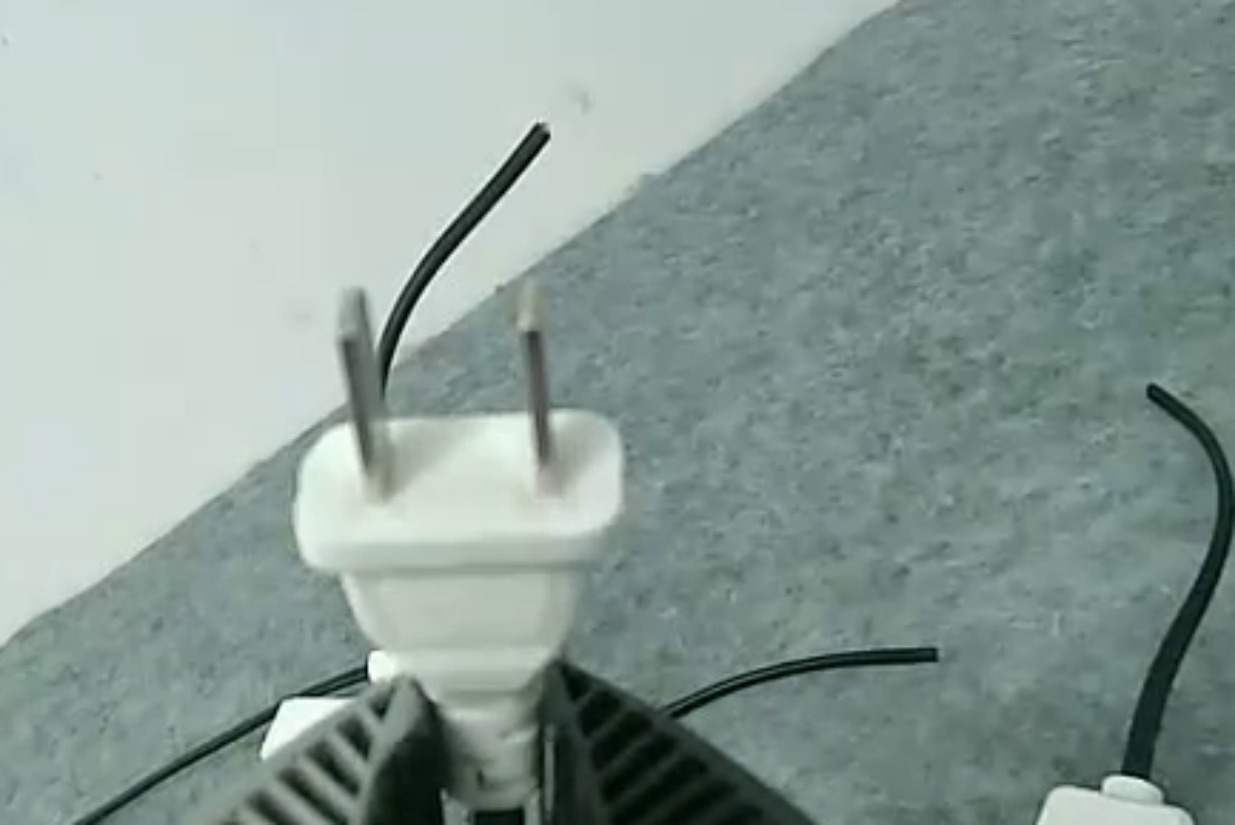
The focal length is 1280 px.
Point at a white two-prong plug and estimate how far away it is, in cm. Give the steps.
Position in the image: (460, 526)
Endpoints: (297, 491), (580, 569)
Span in the image = √((580 − 297)² + (569 − 491)²) = 294 px
Real span ≈ 2.2 cm
Depth = focal length × real span ÷ span in the image = 1280 × 2.2 ÷ 294 = 9.6 cm
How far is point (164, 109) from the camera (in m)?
0.45
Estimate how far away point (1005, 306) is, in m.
0.40
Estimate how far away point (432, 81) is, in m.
0.49
